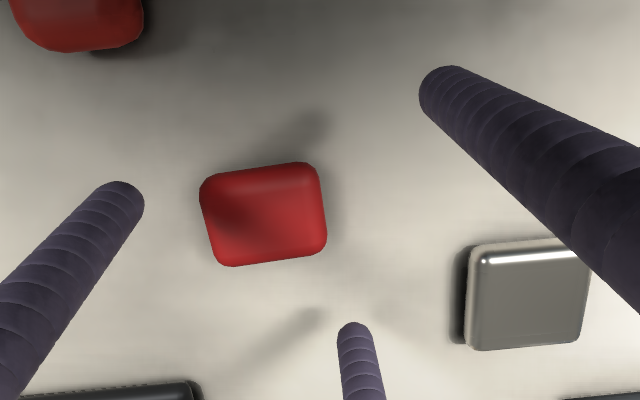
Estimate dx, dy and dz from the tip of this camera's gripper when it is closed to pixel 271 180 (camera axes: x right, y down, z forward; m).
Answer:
(-0.015, -0.016, 0.013)

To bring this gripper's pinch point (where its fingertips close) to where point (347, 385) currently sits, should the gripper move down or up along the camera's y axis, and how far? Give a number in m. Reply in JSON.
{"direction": "down", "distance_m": 0.066}

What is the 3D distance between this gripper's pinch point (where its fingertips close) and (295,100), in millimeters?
57

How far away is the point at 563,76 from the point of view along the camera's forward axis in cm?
16.4

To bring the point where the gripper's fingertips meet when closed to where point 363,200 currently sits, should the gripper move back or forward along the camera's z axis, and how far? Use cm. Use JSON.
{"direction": "forward", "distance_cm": 3.9}

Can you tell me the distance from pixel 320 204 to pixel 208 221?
0.05 m

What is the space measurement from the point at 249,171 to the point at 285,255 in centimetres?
4.1

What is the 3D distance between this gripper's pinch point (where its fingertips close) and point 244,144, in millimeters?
52

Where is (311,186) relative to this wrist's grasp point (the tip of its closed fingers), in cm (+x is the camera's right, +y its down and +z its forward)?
(0.2, -1.3, 1.4)

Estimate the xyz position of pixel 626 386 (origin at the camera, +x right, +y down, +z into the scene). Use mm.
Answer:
(196, 119, 229)

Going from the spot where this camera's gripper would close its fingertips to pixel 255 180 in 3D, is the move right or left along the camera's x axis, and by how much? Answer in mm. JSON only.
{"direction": "left", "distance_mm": 22}

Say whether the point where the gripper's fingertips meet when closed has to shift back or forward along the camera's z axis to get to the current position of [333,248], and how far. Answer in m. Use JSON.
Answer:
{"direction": "forward", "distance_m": 0.047}

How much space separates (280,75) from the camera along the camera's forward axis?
0.521ft

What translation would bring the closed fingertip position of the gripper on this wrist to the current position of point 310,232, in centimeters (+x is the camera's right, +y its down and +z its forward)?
(0.1, 0.7, 2.0)

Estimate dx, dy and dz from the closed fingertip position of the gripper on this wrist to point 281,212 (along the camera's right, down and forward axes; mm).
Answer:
(-11, -2, 16)

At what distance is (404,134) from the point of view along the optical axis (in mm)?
170

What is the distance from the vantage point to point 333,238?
186mm

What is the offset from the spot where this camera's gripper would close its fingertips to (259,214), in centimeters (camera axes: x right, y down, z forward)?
(-2.1, -0.1, 1.6)

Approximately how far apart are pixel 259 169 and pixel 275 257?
4.1cm

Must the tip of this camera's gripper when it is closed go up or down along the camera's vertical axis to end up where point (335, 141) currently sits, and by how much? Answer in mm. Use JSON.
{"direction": "up", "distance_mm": 35}
